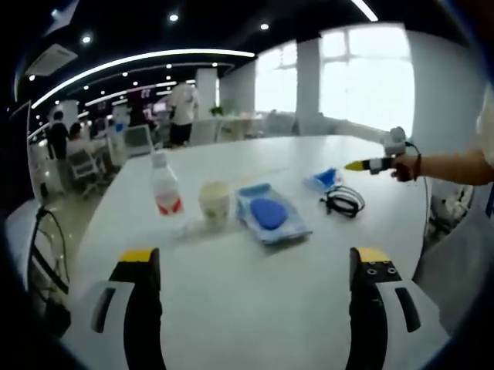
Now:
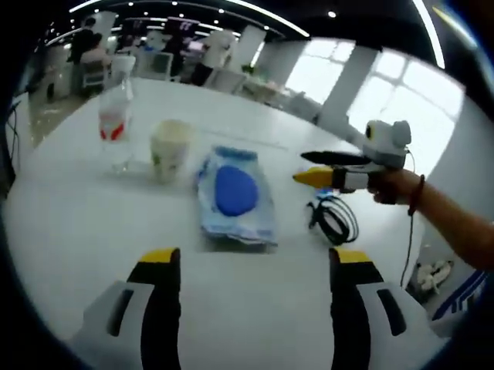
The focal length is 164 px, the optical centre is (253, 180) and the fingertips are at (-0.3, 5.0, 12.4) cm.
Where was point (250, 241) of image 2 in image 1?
[294, 235]
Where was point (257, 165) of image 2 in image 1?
[273, 190]
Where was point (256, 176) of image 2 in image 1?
[276, 198]
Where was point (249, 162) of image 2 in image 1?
[267, 191]
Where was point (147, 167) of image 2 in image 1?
[202, 222]
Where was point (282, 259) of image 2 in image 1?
[318, 240]
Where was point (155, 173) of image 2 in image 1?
[211, 224]
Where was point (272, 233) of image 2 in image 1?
[305, 227]
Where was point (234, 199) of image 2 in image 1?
[271, 217]
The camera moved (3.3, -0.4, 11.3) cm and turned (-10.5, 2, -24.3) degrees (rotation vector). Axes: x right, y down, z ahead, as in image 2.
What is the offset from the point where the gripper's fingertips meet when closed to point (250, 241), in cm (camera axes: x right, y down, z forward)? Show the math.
Match in image 1: (294, 235)
Lens distortion: too large to triangulate
Depth by eye ≈ 19.2 cm
Right of the camera ≈ -0.4 cm
Down from the camera ≈ 7.4 cm
From the fingertips = (right, down, depth) - fingertips = (-0.4, 7.4, 19.2) - (-0.3, 5.0, 12.4) = (-0.1, 2.4, 6.8) cm
Between the fingers? no
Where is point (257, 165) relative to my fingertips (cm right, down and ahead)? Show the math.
Match in image 1: (273, 190)
Lens distortion: small
With the camera's turn undone = (273, 190) rotated by (10.5, -2, 24.3) degrees = (268, 167)
Parallax in x = 268 - 257 = 11 px
Pixels from centre = 268 - 253 = 15 px
Depth = (focal length · move right - pixels from centre · move ahead) / parallax = (164 · 3.3 - 15 · 11.3) / 11 = (541.2 - 169.5) / 11 = 371.7 / 11 = 33.8 cm
Right of the camera = (x - centre x) · depth / focal length = (257 - 253) · 33.8 / 164 = 0.8 cm
Down from the camera = (y - centre y) · depth / focal length = (165 - 180) · 33.8 / 164 = -3.1 cm
From the fingertips = (right, down, depth) - fingertips = (0.8, -3.1, 33.8) - (-0.3, 5.0, 12.4) = (1.1, -8.1, 21.4) cm
Between the fingers? no
